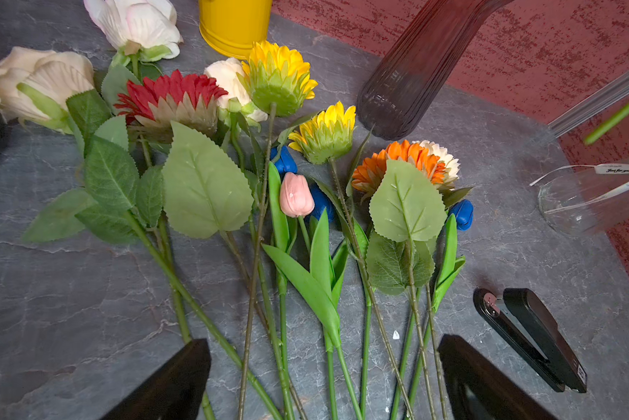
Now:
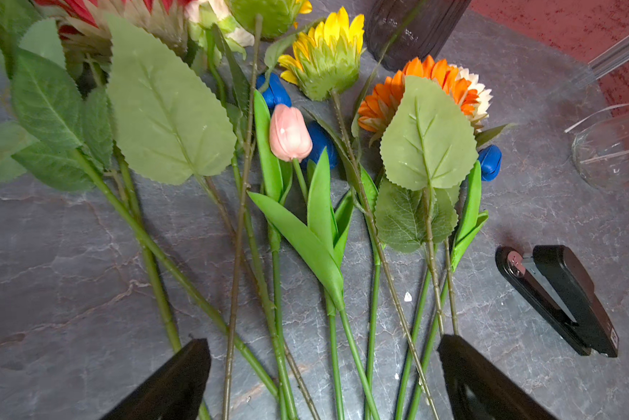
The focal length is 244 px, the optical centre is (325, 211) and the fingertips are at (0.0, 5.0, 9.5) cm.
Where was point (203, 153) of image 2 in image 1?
[227, 213]
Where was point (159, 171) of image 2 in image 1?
[192, 228]
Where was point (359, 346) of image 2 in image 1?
[353, 381]
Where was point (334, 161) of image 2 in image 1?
[332, 216]
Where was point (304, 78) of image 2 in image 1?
[307, 150]
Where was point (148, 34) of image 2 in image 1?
[198, 132]
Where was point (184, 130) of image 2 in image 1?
[214, 196]
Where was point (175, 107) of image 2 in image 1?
[210, 179]
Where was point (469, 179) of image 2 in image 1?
[446, 230]
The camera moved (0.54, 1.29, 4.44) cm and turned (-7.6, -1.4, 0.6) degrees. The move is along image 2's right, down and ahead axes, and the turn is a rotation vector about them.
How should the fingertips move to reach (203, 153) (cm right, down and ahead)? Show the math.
Same point in image 1: (227, 213)
Lens distortion: small
Without the rotation = (227, 213) rotated by (7.6, 1.4, -0.6) degrees = (233, 182)
Shift in x = 233 - 203 = 30 px
Pixels from centre = 233 - 325 = -92 px
Depth = (focal length × move right - pixels from centre × move ahead) / shift = (244 × 0.54 - (-92) × 4.44) / 30 = (131.76 - (-408.48)) / 30 = 540.24 / 30 = 18.0 cm
Right of the camera ≈ -9.0 cm
Down from the camera ≈ -4.0 cm
From the fingertips = (right, down, depth) - fingertips = (-9.0, -4.0, 18.0) - (0.0, 5.0, 9.5) = (-9.0, -9.0, 8.5) cm
Would the fingertips close on that exact spot? no
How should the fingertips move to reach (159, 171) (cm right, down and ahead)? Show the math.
Same point in image 1: (192, 228)
Lens distortion: small
Without the rotation = (192, 228) rotated by (7.6, 1.4, -0.6) degrees = (200, 197)
Shift in x = 200 - 159 = 41 px
Pixels from centre = 200 - 325 = -125 px
Depth = (focal length × move right - pixels from centre × move ahead) / shift = (244 × 0.54 - (-125) × 4.44) / 41 = (131.76 - (-555)) / 41 = 686.76 / 41 = 16.8 cm
Right of the camera ≈ -11.4 cm
Down from the camera ≈ -2.5 cm
From the fingertips = (right, down, depth) - fingertips = (-11.4, -2.5, 16.8) - (0.0, 5.0, 9.5) = (-11.4, -7.5, 7.3) cm
Would the fingertips close on that exact spot? no
